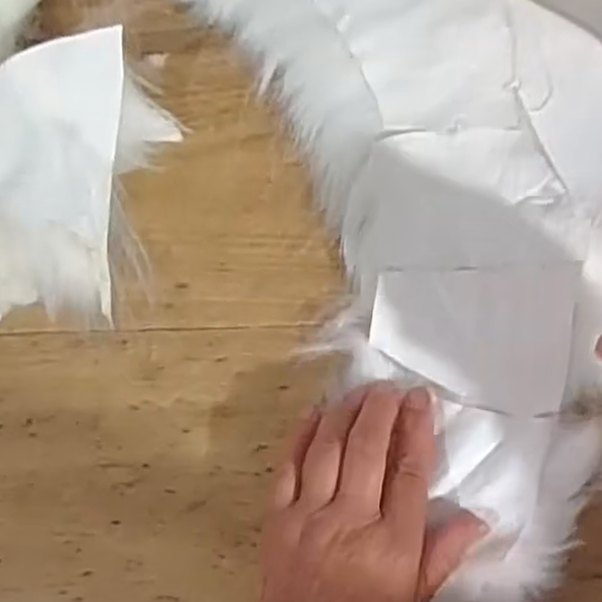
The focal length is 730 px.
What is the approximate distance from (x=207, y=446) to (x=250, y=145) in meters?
0.17

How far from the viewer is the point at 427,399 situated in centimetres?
37.8

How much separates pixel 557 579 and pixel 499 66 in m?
0.27

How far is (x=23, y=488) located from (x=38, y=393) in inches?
2.21

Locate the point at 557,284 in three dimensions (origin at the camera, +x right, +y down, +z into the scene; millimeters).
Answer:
(127, -5, 377)

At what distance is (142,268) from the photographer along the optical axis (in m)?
0.41

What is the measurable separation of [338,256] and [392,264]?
3.3cm

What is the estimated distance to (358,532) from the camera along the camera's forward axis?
337 millimetres

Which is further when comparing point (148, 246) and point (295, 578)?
point (148, 246)

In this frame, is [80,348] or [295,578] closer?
[295,578]

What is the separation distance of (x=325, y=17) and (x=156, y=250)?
152 mm

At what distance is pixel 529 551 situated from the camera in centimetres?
36.2

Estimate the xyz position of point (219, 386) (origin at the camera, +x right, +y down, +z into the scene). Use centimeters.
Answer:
(-4.7, 5.1, 40.5)

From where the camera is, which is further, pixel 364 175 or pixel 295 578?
pixel 364 175

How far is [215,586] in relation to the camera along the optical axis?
0.39 metres

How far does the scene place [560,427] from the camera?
366 millimetres

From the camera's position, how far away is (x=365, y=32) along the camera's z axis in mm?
401

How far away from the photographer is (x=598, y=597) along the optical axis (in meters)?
0.37

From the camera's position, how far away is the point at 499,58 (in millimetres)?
402

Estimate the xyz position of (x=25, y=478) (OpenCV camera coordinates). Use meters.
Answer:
(-0.160, 0.104, 0.403)

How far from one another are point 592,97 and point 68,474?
0.35m
